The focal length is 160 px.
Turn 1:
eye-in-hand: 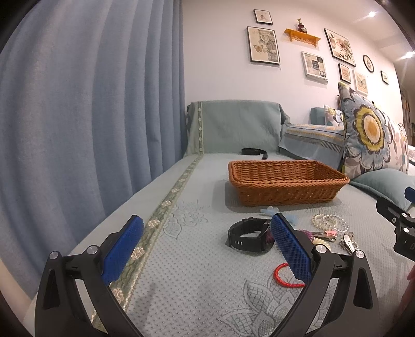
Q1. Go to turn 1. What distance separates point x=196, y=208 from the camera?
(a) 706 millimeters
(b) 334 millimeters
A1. b

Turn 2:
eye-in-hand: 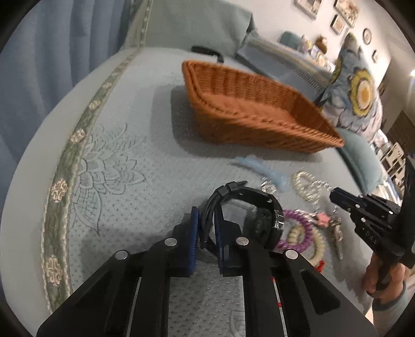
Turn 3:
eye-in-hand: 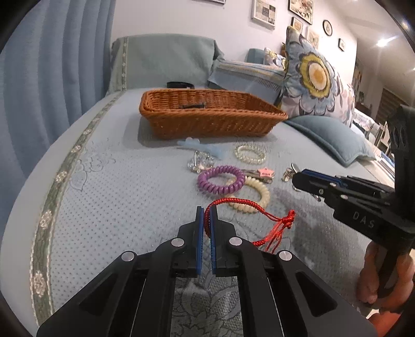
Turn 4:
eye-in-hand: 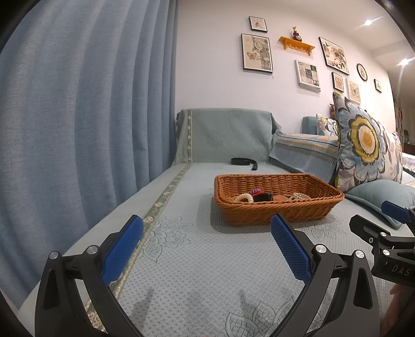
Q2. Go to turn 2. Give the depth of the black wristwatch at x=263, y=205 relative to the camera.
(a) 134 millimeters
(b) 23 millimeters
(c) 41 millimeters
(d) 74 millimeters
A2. a

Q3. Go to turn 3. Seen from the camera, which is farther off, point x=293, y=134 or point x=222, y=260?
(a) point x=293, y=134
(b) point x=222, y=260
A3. a

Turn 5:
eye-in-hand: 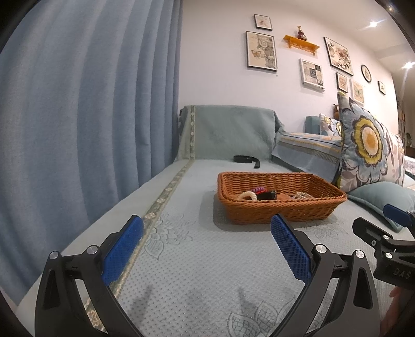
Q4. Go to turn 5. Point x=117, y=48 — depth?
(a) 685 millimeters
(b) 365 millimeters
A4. b

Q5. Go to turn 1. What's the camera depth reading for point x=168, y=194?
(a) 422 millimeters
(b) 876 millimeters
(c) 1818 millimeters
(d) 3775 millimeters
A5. a

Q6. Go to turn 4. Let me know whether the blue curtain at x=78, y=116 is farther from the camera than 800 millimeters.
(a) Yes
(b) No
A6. b

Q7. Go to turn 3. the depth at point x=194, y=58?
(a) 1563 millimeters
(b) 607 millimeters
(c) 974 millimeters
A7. c

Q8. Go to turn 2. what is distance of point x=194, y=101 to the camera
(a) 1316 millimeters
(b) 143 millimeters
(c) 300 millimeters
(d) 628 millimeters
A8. b

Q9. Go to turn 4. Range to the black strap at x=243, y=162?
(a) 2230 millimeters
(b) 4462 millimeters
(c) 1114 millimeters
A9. c

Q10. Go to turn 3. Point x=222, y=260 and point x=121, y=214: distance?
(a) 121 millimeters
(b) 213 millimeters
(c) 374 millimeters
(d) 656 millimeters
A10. a

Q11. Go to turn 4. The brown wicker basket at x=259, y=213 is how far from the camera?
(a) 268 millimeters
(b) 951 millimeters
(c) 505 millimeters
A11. a

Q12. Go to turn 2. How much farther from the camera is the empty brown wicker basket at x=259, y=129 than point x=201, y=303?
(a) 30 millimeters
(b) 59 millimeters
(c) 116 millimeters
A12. b

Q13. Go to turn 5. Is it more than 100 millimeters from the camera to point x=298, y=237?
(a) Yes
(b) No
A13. b

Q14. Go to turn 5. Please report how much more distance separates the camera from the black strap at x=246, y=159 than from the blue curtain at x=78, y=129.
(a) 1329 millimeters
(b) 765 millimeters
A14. b

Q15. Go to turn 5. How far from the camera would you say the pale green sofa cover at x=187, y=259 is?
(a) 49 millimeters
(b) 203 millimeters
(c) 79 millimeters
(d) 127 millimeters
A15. b

